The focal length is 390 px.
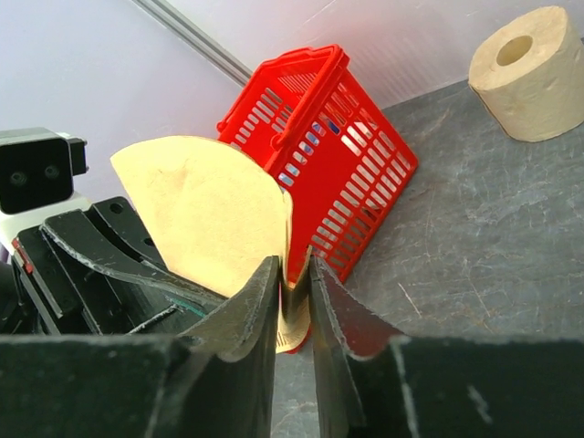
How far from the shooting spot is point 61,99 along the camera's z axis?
0.696m

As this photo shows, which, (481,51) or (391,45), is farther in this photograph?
(391,45)

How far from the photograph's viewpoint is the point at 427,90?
2.370 feet

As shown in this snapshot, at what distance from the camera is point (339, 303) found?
0.097 meters

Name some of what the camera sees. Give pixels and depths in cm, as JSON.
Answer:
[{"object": "filter", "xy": [205, 214], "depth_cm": 17.3}]

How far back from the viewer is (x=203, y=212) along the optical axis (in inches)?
6.81

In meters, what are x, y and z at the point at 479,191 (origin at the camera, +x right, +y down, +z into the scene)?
(0.253, -0.037, 0.524)

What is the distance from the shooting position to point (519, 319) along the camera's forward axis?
404 mm

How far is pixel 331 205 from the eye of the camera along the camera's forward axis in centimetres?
57.2

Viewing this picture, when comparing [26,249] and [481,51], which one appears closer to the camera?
[26,249]

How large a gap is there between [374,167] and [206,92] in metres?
0.439

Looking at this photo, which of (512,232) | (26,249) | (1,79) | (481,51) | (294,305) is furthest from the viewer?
(1,79)

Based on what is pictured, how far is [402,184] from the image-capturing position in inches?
24.76

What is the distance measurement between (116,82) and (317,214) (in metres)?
0.481

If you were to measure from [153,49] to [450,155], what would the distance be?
600 millimetres

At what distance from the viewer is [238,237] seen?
0.166 m

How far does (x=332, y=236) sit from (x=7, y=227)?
0.442 m

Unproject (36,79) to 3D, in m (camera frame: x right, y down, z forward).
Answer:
(-0.436, -0.238, 0.675)
